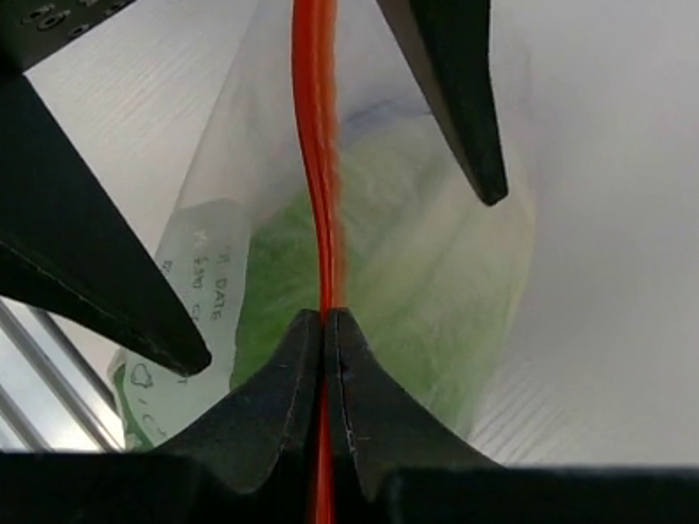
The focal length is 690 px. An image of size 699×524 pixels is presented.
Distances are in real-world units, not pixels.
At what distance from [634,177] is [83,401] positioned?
0.32m

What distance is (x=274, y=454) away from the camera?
0.07m

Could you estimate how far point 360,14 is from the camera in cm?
38.1

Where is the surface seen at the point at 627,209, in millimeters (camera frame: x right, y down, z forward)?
(150, -29, 374)

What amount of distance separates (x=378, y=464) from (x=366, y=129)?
308 millimetres

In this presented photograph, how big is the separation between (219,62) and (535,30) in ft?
0.59

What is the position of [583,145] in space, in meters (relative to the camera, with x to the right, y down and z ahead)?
(0.128, -0.064, 0.377)

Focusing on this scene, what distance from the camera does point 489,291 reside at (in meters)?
0.36

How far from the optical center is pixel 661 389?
368 mm

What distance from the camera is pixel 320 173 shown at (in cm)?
17.1

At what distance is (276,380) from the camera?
102 millimetres

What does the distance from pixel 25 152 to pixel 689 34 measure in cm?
36.8

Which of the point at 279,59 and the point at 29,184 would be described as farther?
the point at 279,59

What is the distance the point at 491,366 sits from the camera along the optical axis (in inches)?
14.55

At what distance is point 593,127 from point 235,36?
0.21 meters

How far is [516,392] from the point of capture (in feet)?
1.21

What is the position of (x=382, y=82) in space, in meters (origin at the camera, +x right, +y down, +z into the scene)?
(0.018, -0.099, 0.376)

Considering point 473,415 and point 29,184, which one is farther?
point 473,415

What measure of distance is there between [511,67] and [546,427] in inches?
7.72

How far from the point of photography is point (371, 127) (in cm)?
36.7

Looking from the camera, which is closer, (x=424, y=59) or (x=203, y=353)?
(x=424, y=59)

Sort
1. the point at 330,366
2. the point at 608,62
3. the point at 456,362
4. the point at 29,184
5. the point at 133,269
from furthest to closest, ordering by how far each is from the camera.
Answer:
the point at 608,62 > the point at 456,362 > the point at 133,269 > the point at 29,184 > the point at 330,366

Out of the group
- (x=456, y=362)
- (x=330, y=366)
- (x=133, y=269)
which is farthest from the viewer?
(x=456, y=362)
